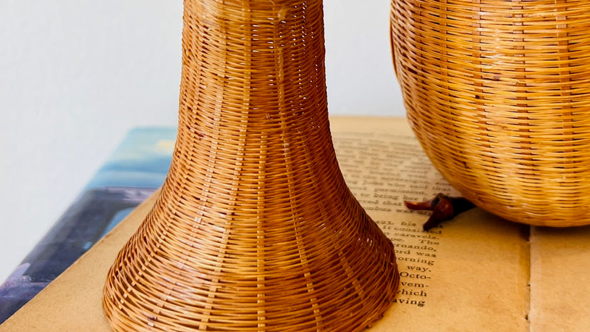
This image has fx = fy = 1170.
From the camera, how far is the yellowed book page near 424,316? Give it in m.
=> The camera is 0.286 m from the yellowed book page near 424,316.
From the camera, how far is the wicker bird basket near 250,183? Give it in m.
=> The camera is 0.274 m from the wicker bird basket near 250,183.
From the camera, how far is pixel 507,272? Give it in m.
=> The camera is 0.308 m from pixel 507,272.
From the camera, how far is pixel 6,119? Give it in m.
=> The camera is 0.439 m from pixel 6,119.
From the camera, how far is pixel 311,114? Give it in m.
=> The camera is 0.281 m from pixel 311,114.
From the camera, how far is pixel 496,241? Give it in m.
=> The camera is 0.324 m from pixel 496,241.
